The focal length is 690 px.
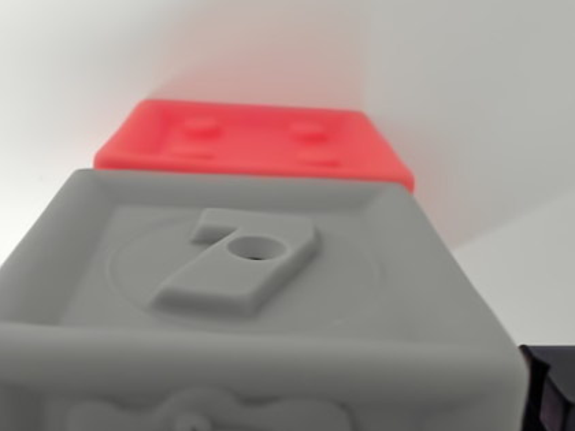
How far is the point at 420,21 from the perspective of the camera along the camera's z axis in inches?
6.26

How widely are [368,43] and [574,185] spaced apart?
62 mm

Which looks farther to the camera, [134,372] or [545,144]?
[545,144]

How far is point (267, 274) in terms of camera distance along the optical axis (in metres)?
0.080

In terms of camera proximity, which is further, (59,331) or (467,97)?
(467,97)

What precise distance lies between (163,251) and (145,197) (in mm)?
15

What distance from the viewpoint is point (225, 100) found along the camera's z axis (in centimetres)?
16.3

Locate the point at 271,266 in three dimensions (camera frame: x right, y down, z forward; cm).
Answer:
(-0.2, 0.6, 8.2)

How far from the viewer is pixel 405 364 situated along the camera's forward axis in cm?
7.0

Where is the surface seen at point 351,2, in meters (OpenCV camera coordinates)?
(0.014, -0.049, 0.157)

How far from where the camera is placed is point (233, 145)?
13.4 cm

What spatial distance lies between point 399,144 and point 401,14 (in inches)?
1.21

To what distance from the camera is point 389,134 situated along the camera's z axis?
0.168m

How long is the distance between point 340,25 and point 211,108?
0.035 meters

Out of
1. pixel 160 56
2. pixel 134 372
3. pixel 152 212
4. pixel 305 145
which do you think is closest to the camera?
pixel 134 372

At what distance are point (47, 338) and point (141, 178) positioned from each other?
0.125 feet

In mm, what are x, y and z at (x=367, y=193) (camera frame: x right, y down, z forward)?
(12, -3, 105)

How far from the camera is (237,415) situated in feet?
0.227

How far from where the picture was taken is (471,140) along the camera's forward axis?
0.556ft

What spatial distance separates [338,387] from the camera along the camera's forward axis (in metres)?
0.069

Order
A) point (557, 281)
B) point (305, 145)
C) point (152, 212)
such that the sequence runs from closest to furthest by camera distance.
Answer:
point (152, 212)
point (305, 145)
point (557, 281)
